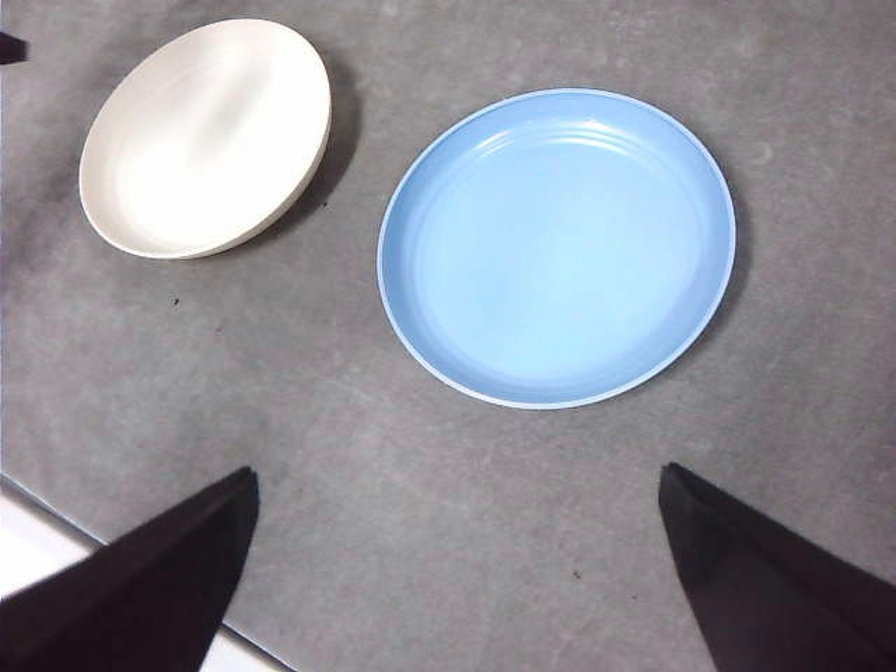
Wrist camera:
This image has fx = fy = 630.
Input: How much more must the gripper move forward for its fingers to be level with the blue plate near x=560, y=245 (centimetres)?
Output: Close to 26.6 cm.
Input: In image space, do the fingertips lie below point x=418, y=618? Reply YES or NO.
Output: NO.
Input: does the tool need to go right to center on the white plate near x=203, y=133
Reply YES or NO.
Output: NO.
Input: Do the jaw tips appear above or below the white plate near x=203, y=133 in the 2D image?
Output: The jaw tips appear below the white plate near x=203, y=133 in the 2D image.
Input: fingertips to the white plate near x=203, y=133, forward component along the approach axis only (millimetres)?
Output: Close to 399 mm.
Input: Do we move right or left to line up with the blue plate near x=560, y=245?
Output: Should be right.
